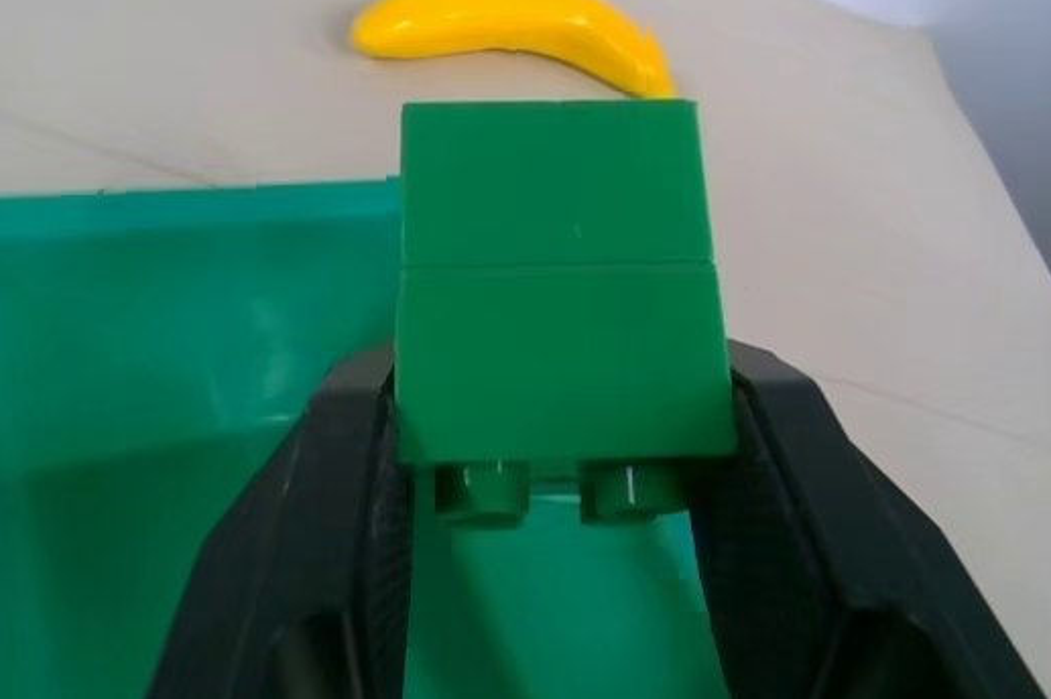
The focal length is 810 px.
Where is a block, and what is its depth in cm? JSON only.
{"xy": [509, 181], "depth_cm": 8.6}
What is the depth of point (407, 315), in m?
0.081
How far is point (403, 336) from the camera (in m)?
0.080
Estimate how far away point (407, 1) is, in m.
0.333
